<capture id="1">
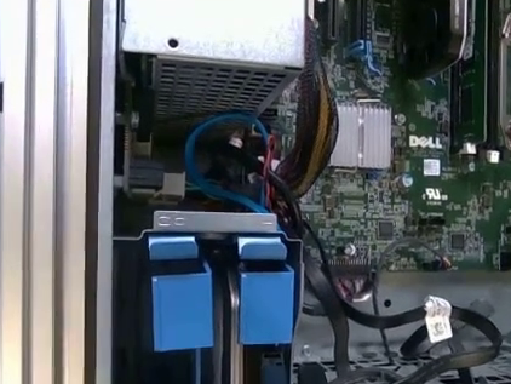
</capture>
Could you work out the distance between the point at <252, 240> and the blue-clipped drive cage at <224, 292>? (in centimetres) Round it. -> About 2 centimetres.
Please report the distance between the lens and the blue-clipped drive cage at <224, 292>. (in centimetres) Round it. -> About 18 centimetres.
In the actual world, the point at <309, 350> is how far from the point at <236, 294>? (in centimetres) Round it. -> About 17 centimetres.
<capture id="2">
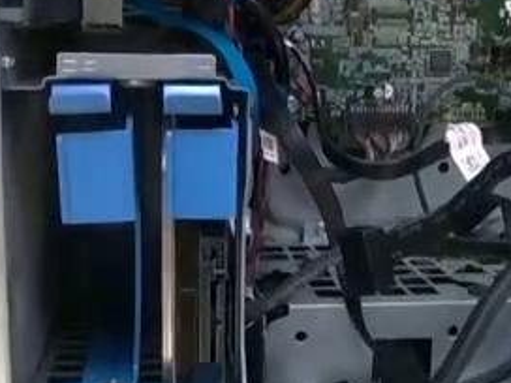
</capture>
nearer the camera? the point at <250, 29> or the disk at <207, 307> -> The disk at <207, 307>.
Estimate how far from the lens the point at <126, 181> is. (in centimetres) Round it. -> About 21 centimetres.
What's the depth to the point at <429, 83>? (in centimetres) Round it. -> About 36 centimetres.
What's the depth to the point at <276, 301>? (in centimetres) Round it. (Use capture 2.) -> About 28 centimetres.
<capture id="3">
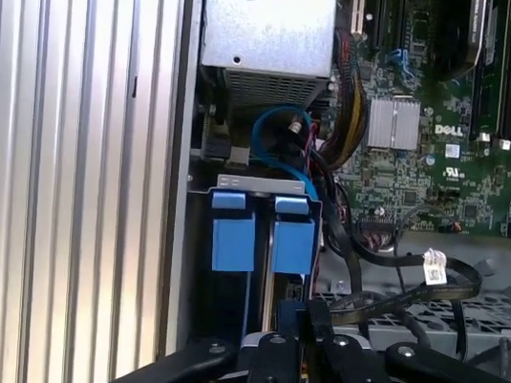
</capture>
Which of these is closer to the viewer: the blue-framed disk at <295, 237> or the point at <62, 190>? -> The blue-framed disk at <295, 237>.
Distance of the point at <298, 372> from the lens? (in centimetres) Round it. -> About 10 centimetres.
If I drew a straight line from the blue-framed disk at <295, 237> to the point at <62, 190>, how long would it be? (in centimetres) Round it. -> About 25 centimetres.
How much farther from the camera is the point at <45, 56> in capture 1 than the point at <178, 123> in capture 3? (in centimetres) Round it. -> 13 centimetres.
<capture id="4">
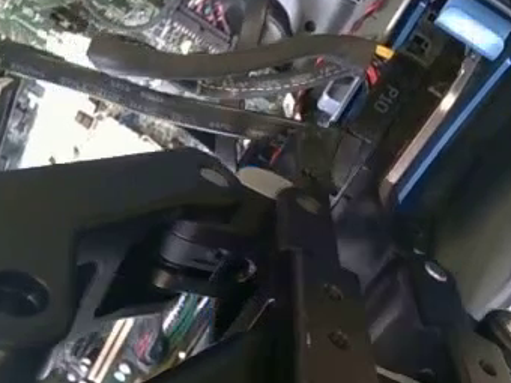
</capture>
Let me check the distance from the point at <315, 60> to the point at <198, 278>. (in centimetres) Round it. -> About 7 centimetres.
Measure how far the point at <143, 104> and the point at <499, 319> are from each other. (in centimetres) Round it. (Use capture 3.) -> About 35 centimetres.
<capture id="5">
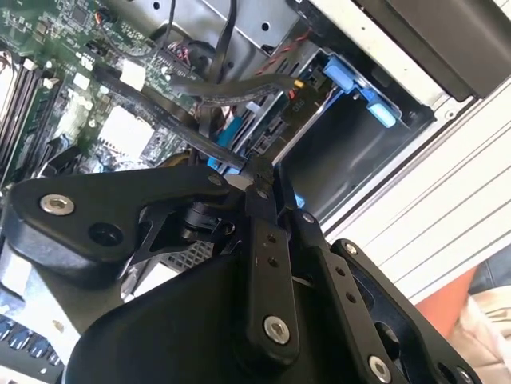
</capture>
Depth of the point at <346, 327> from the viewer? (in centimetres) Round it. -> About 7 centimetres.
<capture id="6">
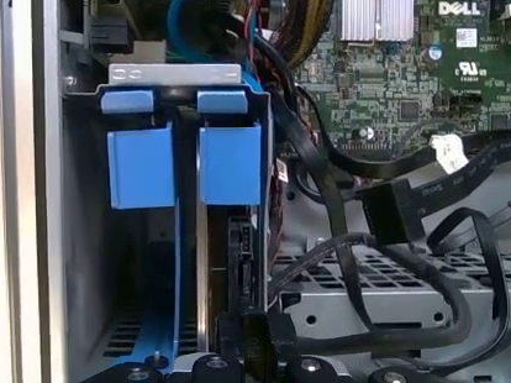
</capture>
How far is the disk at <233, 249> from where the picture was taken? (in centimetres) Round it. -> About 17 centimetres.
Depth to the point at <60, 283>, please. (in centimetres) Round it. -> About 15 centimetres.
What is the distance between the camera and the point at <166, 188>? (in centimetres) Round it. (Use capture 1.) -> About 22 centimetres.
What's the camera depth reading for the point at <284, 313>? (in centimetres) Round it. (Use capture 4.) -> About 9 centimetres.
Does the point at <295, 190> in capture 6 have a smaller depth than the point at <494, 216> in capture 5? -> Yes.
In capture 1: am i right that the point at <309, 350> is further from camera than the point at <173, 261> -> Yes.
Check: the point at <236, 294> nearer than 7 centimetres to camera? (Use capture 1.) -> No.
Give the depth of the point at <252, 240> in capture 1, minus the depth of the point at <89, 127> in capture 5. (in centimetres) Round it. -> -16 centimetres.
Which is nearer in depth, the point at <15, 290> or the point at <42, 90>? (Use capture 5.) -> The point at <15, 290>.
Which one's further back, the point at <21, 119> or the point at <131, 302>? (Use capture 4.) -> The point at <21, 119>.
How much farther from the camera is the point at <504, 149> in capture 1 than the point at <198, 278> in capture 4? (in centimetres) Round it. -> 25 centimetres.
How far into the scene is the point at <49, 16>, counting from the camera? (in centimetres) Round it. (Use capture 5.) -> About 28 centimetres.
